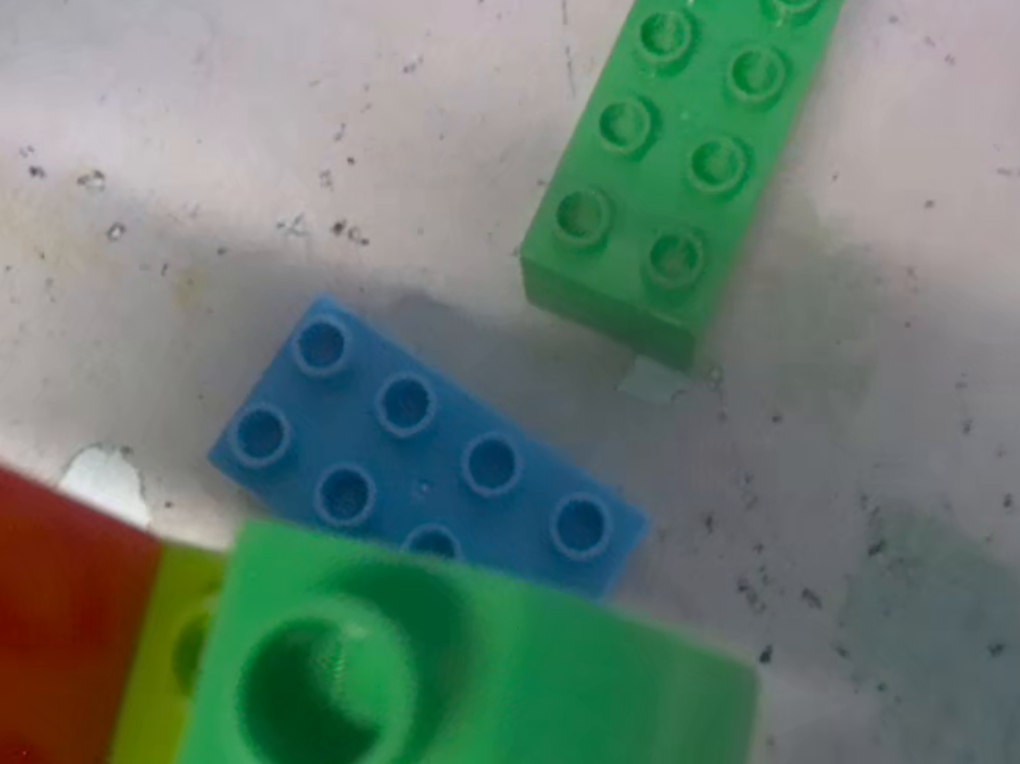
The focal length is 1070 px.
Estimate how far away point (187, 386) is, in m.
0.193
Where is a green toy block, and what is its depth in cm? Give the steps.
Position in the image: (668, 166)
Edge pixels: (592, 99), (772, 178)
Apparent size = √((772 - 592)² + (178 - 99)²) = 197 px
Real size ≈ 3.1 cm
Depth = focal length × real size / apparent size = 1070 × 3.1 / 197 = 16.8 cm
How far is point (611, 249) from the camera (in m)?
0.173
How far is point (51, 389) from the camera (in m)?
0.195
